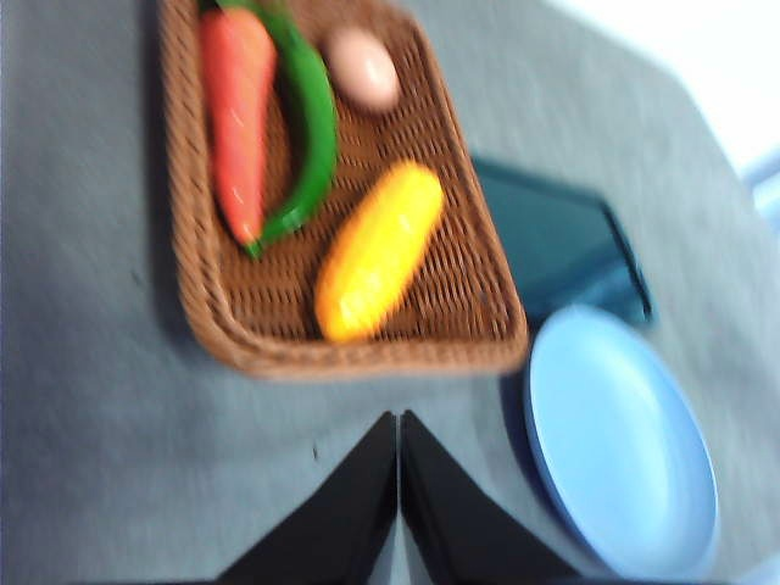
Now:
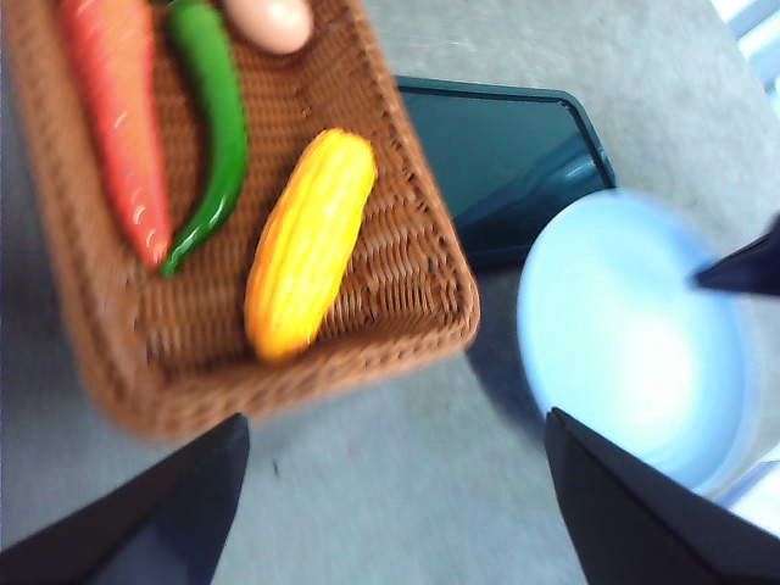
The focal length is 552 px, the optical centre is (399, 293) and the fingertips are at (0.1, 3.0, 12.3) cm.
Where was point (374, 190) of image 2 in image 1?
[439, 217]
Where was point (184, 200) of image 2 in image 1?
[273, 199]
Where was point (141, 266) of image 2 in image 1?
[233, 243]
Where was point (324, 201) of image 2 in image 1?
[398, 211]
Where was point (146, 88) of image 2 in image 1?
[261, 100]
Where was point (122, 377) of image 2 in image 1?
[221, 309]
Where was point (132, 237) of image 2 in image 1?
[231, 213]
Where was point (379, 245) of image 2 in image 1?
[435, 268]
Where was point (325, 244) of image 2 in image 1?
[394, 250]
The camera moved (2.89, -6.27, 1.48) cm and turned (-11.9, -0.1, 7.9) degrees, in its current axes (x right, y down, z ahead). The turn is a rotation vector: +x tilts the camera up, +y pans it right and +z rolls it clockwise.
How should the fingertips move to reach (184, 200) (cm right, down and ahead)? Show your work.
Same point in image 1: (273, 199)
Lens distortion: small
Without the rotation = (273, 199) rotated by (11.9, 0.1, -7.9) degrees = (246, 95)
Shift in y = 95 − 200 = -105 px
Pixels from centre = 95 − 293 = -198 px
Depth = (focal length × move down − pixels from centre × move ahead) ÷ shift = (552 × (-6.27) − (-198) × 1.48) ÷ (-105) = (-3461.04 − (-293.04)) ÷ (-105) = -3168 ÷ (-105) = 30.2 cm
Right of the camera = (x − centre x) × depth ÷ focal length = (184 − 399) × 30.2 ÷ 552 = -11.8 cm
Down from the camera = (y − centre y) × depth ÷ focal length = (200 − 293) × 30.2 ÷ 552 = -5.1 cm
Offset = (right, down, depth) − fingertips = (-11.8, -5.1, 30.2) − (0.1, 3.0, 12.3) = (-11.9, -8.1, 17.9) cm
Between the fingers? no
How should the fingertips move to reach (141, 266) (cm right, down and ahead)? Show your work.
Same point in image 1: (233, 243)
Lens distortion: small
Without the rotation = (233, 243) rotated by (11.9, 0.1, -7.9) degrees = (214, 149)
Shift in y = 149 − 266 = -117 px
Pixels from centre = 149 − 293 = -144 px
Depth = (focal length × move down − pixels from centre × move ahead) ÷ shift = (552 × (-6.27) − (-144) × 1.48) ÷ (-117) = (-3461.04 − (-213.12)) ÷ (-117) = -3247.92 ÷ (-117) = 27.8 cm
Right of the camera = (x − centre x) × depth ÷ focal length = (141 − 399) × 27.8 ÷ 552 = -13.0 cm
Down from the camera = (y − centre y) × depth ÷ focal length = (266 − 293) × 27.8 ÷ 552 = -1.4 cm
Offset = (right, down, depth) − fingertips = (-13.0, -1.4, 27.8) − (0.1, 3.0, 12.3) = (-13.1, -4.4, 15.5) cm
Between the fingers? no
